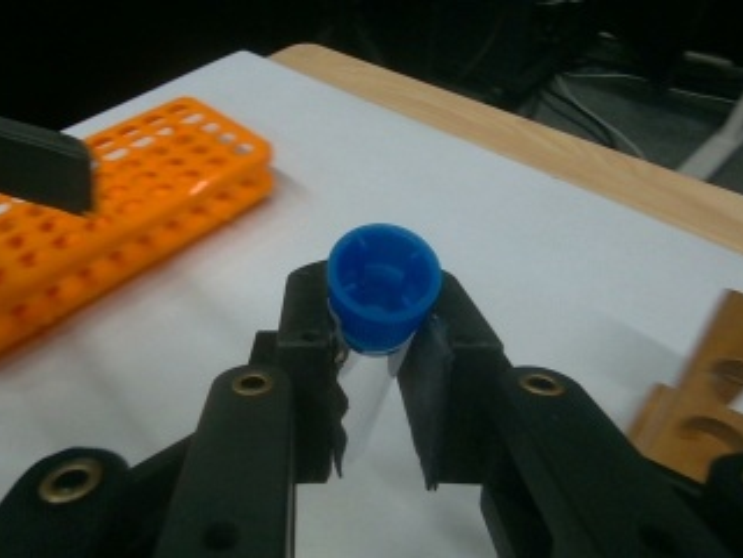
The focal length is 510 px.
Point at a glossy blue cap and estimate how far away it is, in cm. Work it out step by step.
Pixel: (384, 270)
Edges: (384, 224), (384, 352)
Span in the image = 352 − 224 = 128 px
Physical span ≈ 2.2 cm
Distance from the camera = focal length × physical span ÷ span in the image = 510 × 2.2 ÷ 128 = 8.8 cm
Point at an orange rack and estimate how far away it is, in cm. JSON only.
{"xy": [8, 261], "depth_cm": 29.9}
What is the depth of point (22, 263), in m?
0.304
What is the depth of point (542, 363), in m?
0.279
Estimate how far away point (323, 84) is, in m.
0.524
